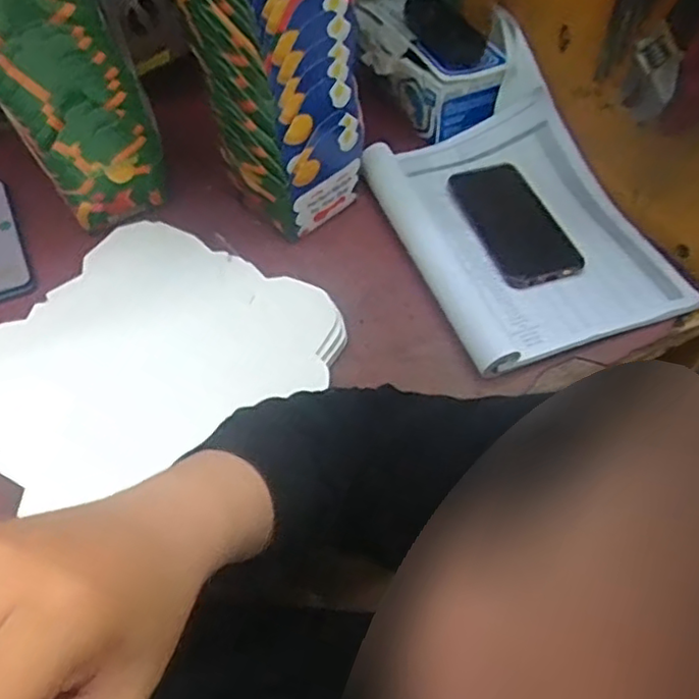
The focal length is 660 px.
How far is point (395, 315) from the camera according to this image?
1.991 ft

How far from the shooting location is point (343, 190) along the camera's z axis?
66.5 centimetres

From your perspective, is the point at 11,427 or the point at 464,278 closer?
the point at 11,427

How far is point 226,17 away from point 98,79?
0.430 feet

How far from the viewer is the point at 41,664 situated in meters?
0.178

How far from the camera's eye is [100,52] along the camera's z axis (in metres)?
0.519

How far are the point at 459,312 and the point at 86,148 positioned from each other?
36.1 centimetres

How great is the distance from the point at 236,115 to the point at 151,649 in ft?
1.476

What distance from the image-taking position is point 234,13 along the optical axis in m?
0.471

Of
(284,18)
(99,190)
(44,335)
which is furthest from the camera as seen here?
(99,190)

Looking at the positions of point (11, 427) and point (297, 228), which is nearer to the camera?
point (11, 427)

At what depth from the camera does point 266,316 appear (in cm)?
58.8

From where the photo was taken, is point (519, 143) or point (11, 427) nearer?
point (11, 427)

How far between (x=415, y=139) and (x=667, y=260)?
306mm

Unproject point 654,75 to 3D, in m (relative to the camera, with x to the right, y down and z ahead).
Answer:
(0.241, -0.216, 0.525)

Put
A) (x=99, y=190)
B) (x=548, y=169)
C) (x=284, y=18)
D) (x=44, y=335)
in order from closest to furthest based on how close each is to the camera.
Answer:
(x=284, y=18) → (x=44, y=335) → (x=99, y=190) → (x=548, y=169)

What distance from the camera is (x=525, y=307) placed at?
0.587 metres

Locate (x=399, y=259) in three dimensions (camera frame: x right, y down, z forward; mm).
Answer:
(48, -86, 636)

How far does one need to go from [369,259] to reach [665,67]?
0.288 meters

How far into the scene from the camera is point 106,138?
0.585 metres

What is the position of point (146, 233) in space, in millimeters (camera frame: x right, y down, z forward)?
(-193, -110, 630)

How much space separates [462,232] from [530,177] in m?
0.110

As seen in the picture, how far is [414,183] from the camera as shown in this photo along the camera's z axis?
2.251ft
